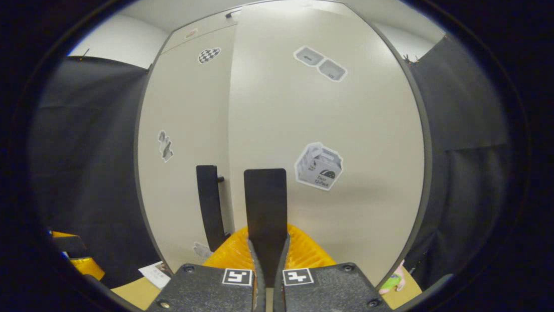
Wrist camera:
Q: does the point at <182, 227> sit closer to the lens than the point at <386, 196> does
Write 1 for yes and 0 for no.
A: 0
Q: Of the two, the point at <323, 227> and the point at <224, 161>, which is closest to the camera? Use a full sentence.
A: Depth-wise, of the point at <323, 227> and the point at <224, 161>, the nearer is the point at <323, 227>.
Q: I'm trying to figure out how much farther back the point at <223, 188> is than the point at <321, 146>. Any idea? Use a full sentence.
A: Measured from the camera, the point at <223, 188> sits behind the point at <321, 146> by 3.2 centimetres.
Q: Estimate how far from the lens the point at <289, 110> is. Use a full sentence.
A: The z-distance from the camera to the point at <289, 110> is 14.7 centimetres.
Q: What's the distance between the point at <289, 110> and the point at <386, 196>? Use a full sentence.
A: A string stretched from the point at <289, 110> to the point at <386, 196> would measure 14.1 centimetres.
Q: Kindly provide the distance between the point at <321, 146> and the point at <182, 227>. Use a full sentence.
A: Measured point to point, the point at <321, 146> and the point at <182, 227> are 24.2 centimetres apart.
